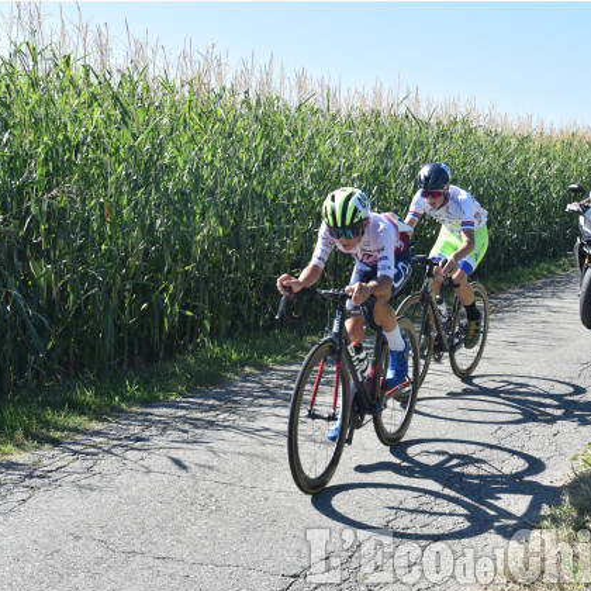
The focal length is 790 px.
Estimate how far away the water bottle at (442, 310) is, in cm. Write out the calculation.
Edge pixels: (438, 295), (445, 321)
Physical size ~ 23.8 cm
Apparent size = sqrt((445 - 438)**2 + (321 - 295)**2) = 27 px
Depth = focal length * physical size / apparent size = 790 * 23.8 / 27 = 696.4 cm
